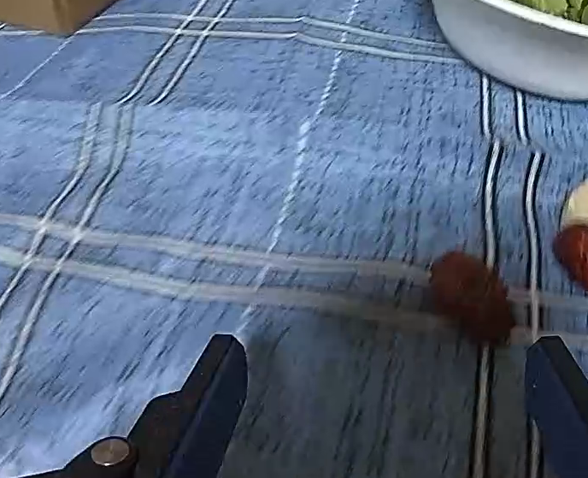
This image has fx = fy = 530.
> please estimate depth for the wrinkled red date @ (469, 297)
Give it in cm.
14.0
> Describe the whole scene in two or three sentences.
A blue cloth with pale and dark stripes covers the surface, and the dark fingers of a gripper reach in from the bottom. A wrinkled reddish-brown item lies on the cloth toward the right, with another reddish item and something cream-colored partly visible at the right edge. A white bowl with something leafy and green in it is at the top right, and the corner of a brown object shows at the top left.
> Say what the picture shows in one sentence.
A dark gripper is over a blue striped cloth with a wrinkled reddish-brown item on it and part of a white bowl holding something green in the corner.
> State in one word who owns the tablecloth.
Unknown
